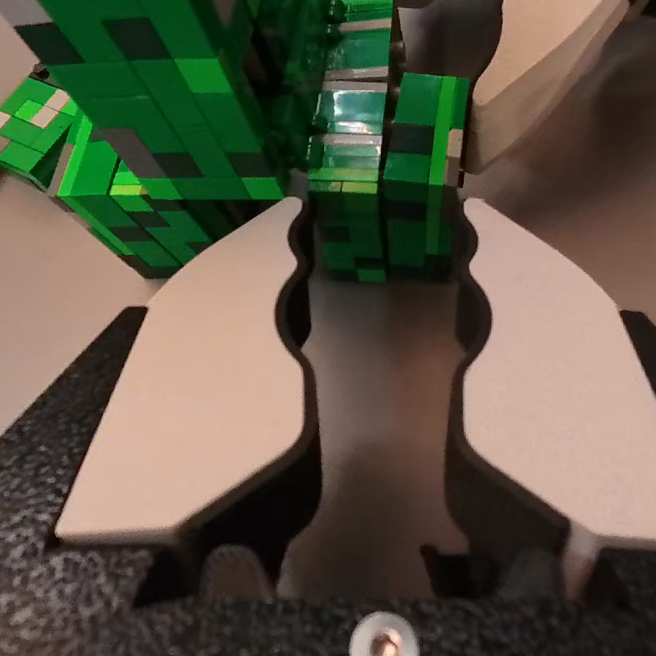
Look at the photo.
<question>Point (364, 366) further away than point (21, 150)?</question>
<answer>No</answer>
<question>Point (592, 464) and point (590, 21): which is further from the camera? Answer in a sentence.</question>
<answer>Point (590, 21) is more distant.</answer>
<question>Looking at this photo, what's the depth of point (321, 574)? Roughly is fine. Tell me briefly.</question>
<answer>About 15 centimeters.</answer>
<question>Distance of point (432, 428) from the lens? Roughly is fine. Answer in a sentence.</question>
<answer>That's 15 centimeters.</answer>
<question>Compute the depth of point (437, 28) in camera coordinates. Roughly is fine. Tell me briefly.</question>
<answer>About 20 centimeters.</answer>
<question>Any idea how far point (590, 21) is from point (437, 28)? Roughly is fine. Tell me briefly.</question>
<answer>About 9 centimeters.</answer>
<question>If you stretched a string from point (592, 464) straight to point (432, 428), how long would it be? Roughly is fine. Tell me briefly.</question>
<answer>Looks like 8 centimeters.</answer>
